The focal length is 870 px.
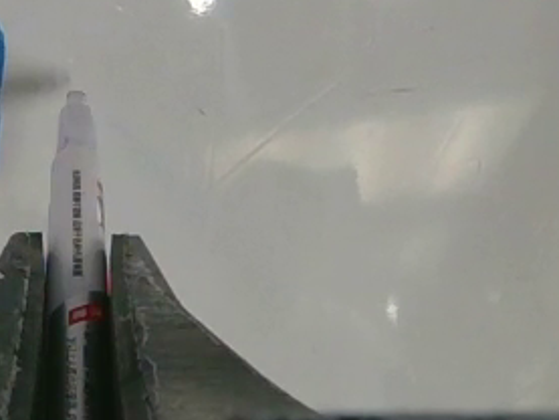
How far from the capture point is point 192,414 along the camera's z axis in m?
0.077

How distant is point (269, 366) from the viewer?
0.855 ft

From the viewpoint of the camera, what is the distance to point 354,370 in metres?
0.270

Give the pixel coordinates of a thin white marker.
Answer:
(75, 170)

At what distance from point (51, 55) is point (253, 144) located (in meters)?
0.058

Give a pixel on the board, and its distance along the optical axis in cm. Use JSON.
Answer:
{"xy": [485, 271], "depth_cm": 26.8}

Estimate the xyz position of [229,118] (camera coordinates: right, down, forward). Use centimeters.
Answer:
(-1.3, -2.3, 22.2)

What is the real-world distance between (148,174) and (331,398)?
0.096 meters

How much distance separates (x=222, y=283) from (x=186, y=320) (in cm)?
13.9

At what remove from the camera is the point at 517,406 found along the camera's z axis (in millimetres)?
296

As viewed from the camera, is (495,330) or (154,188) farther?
(495,330)

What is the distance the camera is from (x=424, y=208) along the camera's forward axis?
9.94 inches

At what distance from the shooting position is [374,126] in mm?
236

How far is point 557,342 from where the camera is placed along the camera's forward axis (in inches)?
11.36

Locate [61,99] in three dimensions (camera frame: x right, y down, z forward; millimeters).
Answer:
(-53, -27, 205)

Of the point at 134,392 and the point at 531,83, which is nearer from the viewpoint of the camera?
the point at 134,392

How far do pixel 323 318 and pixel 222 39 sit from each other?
8.9 centimetres

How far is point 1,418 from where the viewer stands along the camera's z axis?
72 mm

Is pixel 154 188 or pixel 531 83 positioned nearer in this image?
pixel 154 188
